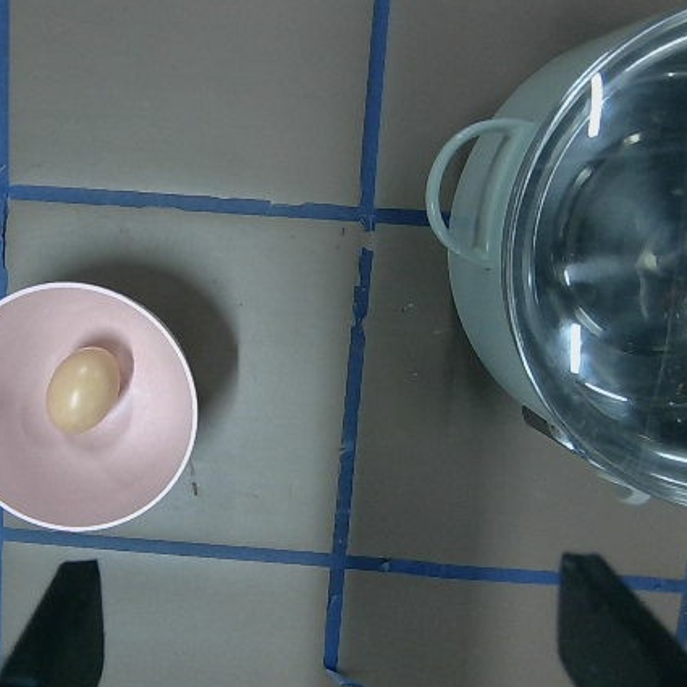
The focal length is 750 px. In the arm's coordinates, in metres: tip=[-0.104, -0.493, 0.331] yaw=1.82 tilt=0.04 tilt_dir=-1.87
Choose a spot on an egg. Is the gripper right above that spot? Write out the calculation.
Egg: at (81, 390)
Where the gripper would land: (306, 347)
Offset right in the picture ≈ -0.143 m
Offset up in the picture ≈ -0.021 m
Picture right, in the arm's axes = (cos(yaw), sin(yaw)) = (cos(1.82), sin(1.82)) = (-0.247, 0.969)
Picture up, in the arm's axes = (-sin(yaw), cos(yaw)) = (-0.969, -0.247)
Move = offset right · picture right + offset up · picture up = -0.143 · (-0.247, 0.969) + (-0.021) · (-0.969, -0.247) = (0.056, -0.133) m
Goal = tip + move = (-0.104, -0.493) + (0.056, -0.133) = (-0.048, -0.626) m
Distance to move = √(0.056² + (-0.133)²) = 0.144 m
Lined up (within 0.02 m)? 0.144 ≥ 0.02, so no
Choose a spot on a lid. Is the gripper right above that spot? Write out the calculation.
Lid: at (649, 273)
Where the gripper would land: (306, 347)
Offset right in the picture ≈ 0.204 m
Offset up in the picture ≈ 0.048 m
Picture right, in the arm's axes = (cos(yaw), sin(yaw)) = (cos(1.82), sin(1.82)) = (-0.247, 0.969)
Picture up, in the arm's axes = (-sin(yaw), cos(yaw)) = (-0.969, -0.247)
Move = offset right · picture right + offset up · picture up = 0.204 · (-0.247, 0.969) + 0.048 · (-0.969, -0.247) = (-0.097, 0.186) m
Goal = tip + move = (-0.104, -0.493) + (-0.097, 0.186) = (-0.201, -0.307) m
Distance to move = √((-0.097)² + 0.186²) = 0.210 m
Lined up (within 0.02 m)? 0.210 ≥ 0.02, so no
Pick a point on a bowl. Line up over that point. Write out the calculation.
Bowl: at (5, 450)
Where the gripper would land: (306, 347)
Offset right in the picture ≈ -0.190 m
Offset up in the picture ≈ -0.057 m
Picture right, in the arm's axes = (cos(yaw), sin(yaw)) = (cos(1.82), sin(1.82)) = (-0.247, 0.969)
Picture up, in the arm's axes = (-sin(yaw), cos(yaw)) = (-0.969, -0.247)
Move = offset right · picture right + offset up · picture up = -0.190 · (-0.247, 0.969) + (-0.057) · (-0.969, -0.247) = (0.102, -0.170) m
Goal = tip + move = (-0.104, -0.493) + (0.102, -0.170) = (-0.002, -0.663) m
Distance to move = √(0.102² + (-0.170)²) = 0.198 m
Already lined up (within 0.02 m)? 0.198 ≥ 0.02, so no
